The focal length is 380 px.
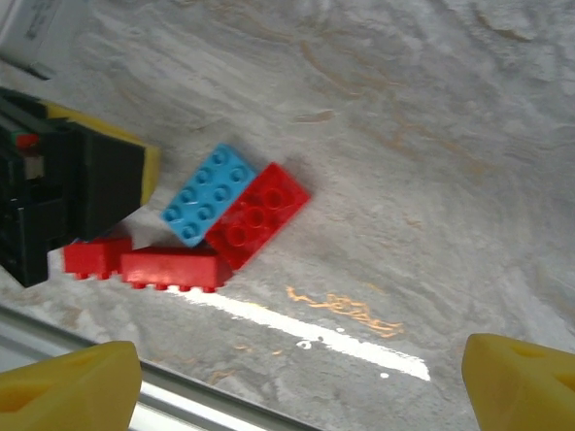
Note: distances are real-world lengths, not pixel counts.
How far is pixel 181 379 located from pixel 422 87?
25.7 centimetres

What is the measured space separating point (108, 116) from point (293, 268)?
0.17 metres

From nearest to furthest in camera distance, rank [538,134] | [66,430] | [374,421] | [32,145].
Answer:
[66,430]
[32,145]
[538,134]
[374,421]

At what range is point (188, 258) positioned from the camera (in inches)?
9.08

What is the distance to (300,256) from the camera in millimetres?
248

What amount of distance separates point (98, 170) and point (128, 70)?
117mm

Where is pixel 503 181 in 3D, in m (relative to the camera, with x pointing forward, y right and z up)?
(0.220, 0.128, 0.020)

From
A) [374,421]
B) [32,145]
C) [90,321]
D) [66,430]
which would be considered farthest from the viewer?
[90,321]

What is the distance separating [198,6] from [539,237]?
0.858 feet

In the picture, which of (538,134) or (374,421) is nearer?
(538,134)

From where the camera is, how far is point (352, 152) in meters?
0.24

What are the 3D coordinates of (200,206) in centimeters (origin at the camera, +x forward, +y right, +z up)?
(24.0, -5.4, 0.6)

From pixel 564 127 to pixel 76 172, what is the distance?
264mm

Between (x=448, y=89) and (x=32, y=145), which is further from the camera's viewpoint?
(x=448, y=89)

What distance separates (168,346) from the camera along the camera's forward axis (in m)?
0.27

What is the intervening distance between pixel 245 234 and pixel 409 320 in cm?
11.6

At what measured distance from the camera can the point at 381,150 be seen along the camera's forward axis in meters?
0.23

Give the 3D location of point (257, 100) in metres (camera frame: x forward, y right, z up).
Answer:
(0.249, -0.019, 0.076)

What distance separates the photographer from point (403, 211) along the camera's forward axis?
0.23 meters

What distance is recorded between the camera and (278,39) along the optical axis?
244 mm

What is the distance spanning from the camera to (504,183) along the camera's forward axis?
22.0cm

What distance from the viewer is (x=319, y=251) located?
24.6 cm

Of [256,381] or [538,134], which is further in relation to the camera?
[256,381]
